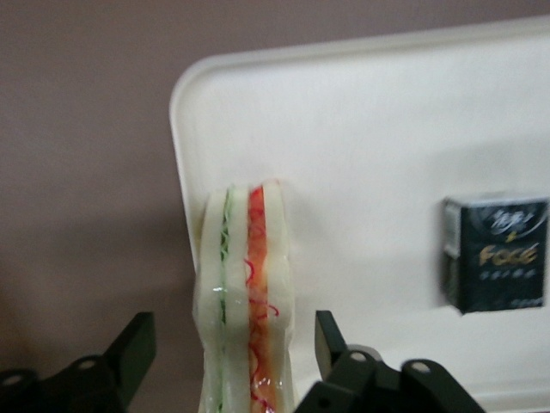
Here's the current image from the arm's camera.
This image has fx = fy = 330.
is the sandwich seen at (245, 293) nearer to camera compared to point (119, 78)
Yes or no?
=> Yes.
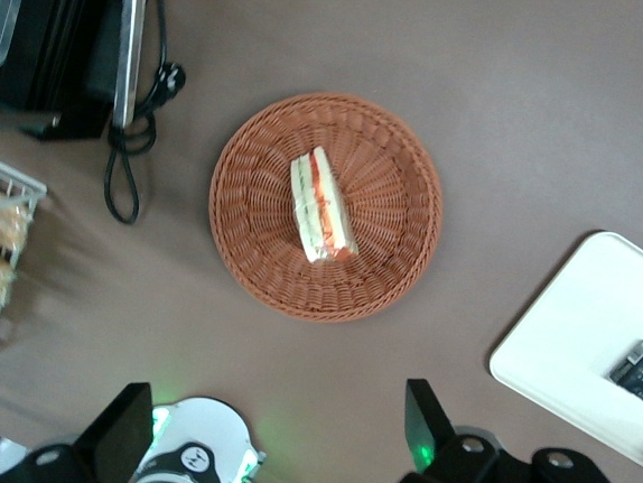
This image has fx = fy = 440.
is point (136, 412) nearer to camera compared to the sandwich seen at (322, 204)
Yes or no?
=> Yes.
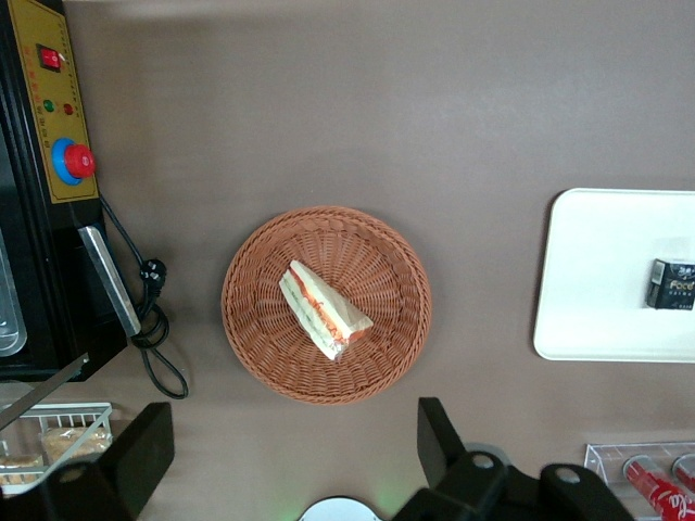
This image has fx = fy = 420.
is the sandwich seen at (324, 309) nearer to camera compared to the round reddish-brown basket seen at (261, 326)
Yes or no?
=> Yes.
